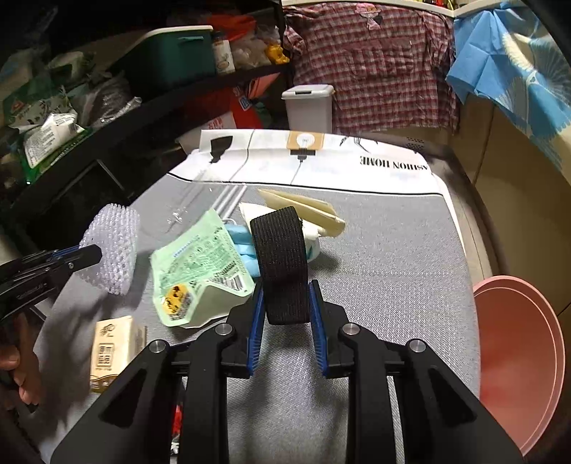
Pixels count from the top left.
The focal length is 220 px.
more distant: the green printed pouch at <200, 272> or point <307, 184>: point <307, 184>
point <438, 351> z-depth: 11.2 cm
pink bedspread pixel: not found
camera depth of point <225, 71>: 50.9 cm
